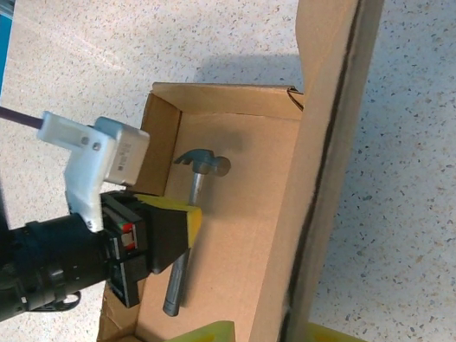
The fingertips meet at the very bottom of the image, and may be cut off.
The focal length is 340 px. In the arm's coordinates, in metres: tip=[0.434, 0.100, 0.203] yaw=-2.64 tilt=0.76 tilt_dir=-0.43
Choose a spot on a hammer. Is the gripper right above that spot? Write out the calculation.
Hammer: at (202, 159)
Where the gripper would land: (387, 283)
Error right in the image ~ -0.162 m
Error up in the image ~ 0.116 m
Image right, in the arm's axes = (cos(yaw), sin(yaw)) = (cos(-2.64), sin(-2.64)) = (-0.877, -0.481)
Image up, in the arm's axes = (-sin(yaw), cos(yaw)) = (0.481, -0.877)
Move = error right * image right + error up * image up = -0.162 * (-0.877, -0.481) + 0.116 * (0.481, -0.877) = (0.198, -0.024) m
New position = tip + move = (0.434, 0.100) + (0.198, -0.024) = (0.632, 0.076) m
Distance to move = sqrt(0.198**2 + (-0.024)**2) = 0.199 m
Lined up (within 0.02 m)? 0.199 >= 0.02, so no
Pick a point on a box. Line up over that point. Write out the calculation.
Box: at (285, 140)
Where the gripper would land: (387, 283)
Error right in the image ~ -0.077 m
Error up in the image ~ 0.123 m
Image right, in the arm's axes = (cos(yaw), sin(yaw)) = (cos(-2.64), sin(-2.64)) = (-0.877, -0.481)
Image up, in the arm's axes = (-sin(yaw), cos(yaw)) = (0.481, -0.877)
Move = error right * image right + error up * image up = -0.077 * (-0.877, -0.481) + 0.123 * (0.481, -0.877) = (0.127, -0.071) m
New position = tip + move = (0.434, 0.100) + (0.127, -0.071) = (0.561, 0.029) m
Distance to move = sqrt(0.127**2 + (-0.071)**2) = 0.145 m
Already lined up (within 0.02 m)? 0.145 >= 0.02, so no
